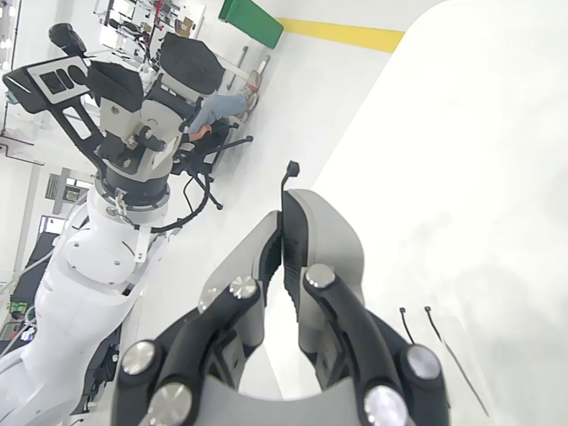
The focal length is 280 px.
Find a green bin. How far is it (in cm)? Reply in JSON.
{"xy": [240, 12], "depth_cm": 217.6}
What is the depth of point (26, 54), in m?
6.00
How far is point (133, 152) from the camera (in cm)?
23.3
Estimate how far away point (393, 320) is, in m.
0.33
